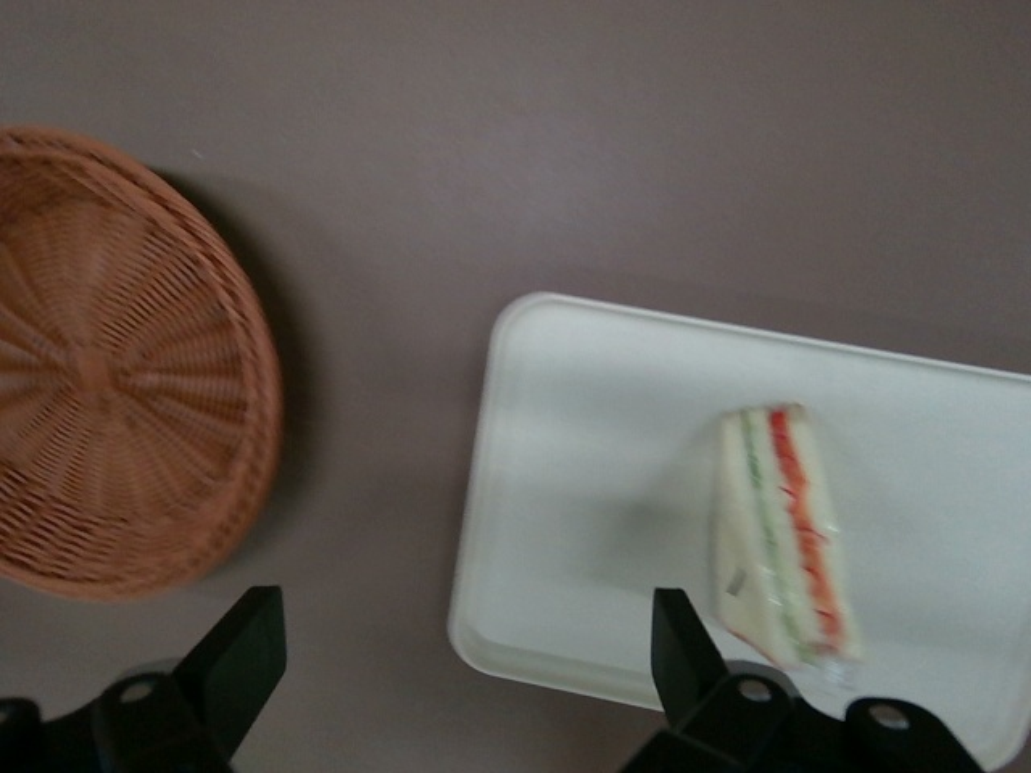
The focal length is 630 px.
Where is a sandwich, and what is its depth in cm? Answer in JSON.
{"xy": [780, 540], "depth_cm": 31.6}
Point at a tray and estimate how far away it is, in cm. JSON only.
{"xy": [580, 467], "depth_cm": 40.7}
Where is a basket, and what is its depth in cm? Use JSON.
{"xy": [115, 371], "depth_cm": 42.0}
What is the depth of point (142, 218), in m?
0.39
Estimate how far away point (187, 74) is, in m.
0.38
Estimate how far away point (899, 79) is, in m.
0.34
